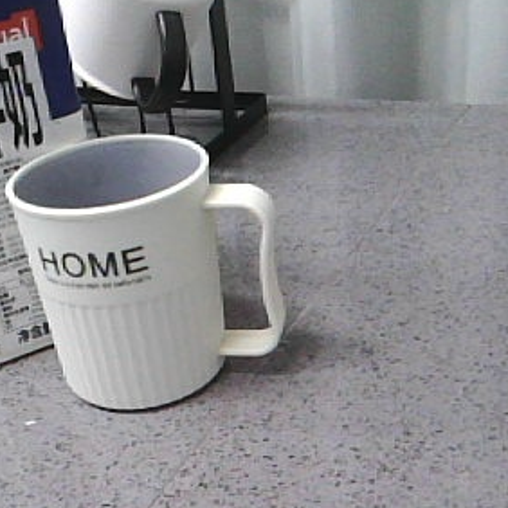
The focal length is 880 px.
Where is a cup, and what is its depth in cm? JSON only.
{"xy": [114, 211], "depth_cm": 32.1}
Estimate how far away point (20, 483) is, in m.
0.35
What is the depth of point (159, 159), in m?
0.38
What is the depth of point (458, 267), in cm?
44.5
